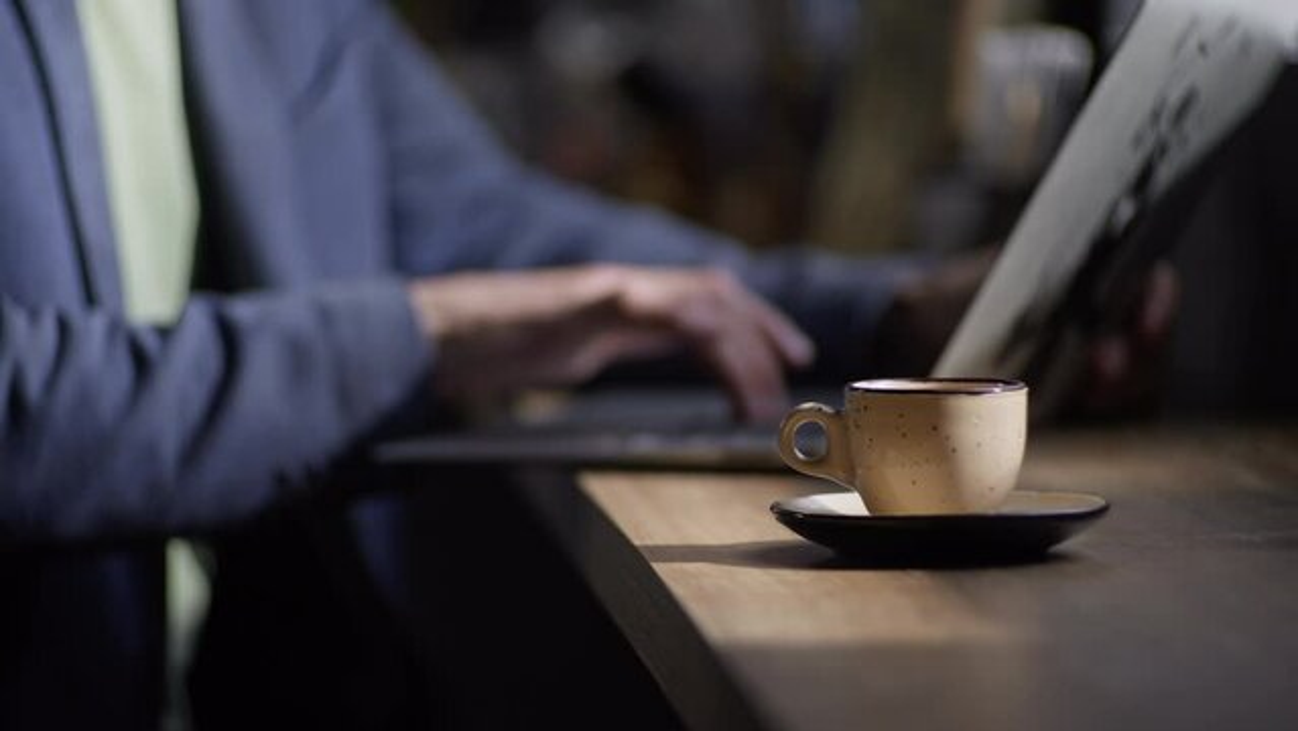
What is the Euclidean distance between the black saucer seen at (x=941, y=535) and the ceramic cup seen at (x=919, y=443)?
Straight line: 5.2cm.

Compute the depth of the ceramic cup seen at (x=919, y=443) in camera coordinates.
The depth is 125.0cm.

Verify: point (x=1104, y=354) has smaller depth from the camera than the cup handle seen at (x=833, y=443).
No

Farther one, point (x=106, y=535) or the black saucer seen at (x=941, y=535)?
The more distant is point (x=106, y=535).

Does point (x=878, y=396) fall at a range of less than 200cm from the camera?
Yes

